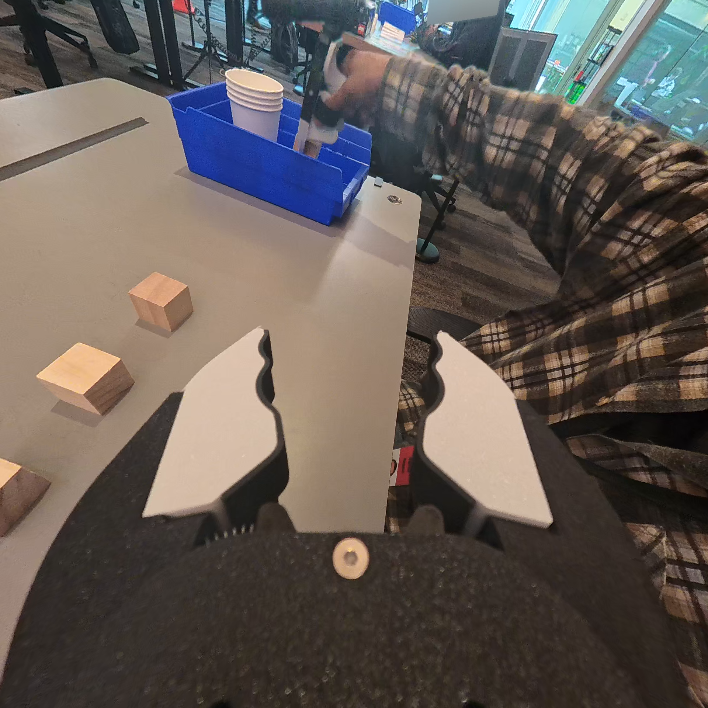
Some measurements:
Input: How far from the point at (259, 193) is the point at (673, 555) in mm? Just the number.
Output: 667
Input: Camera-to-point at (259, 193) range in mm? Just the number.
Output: 520
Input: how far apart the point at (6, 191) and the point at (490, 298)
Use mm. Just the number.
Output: 2030
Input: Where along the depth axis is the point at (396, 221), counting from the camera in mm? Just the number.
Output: 617
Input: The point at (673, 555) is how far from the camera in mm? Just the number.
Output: 229
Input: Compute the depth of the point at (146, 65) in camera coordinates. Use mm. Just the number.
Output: 2548
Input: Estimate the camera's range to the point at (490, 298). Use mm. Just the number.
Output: 1913
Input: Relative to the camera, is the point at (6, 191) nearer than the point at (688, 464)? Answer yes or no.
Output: no
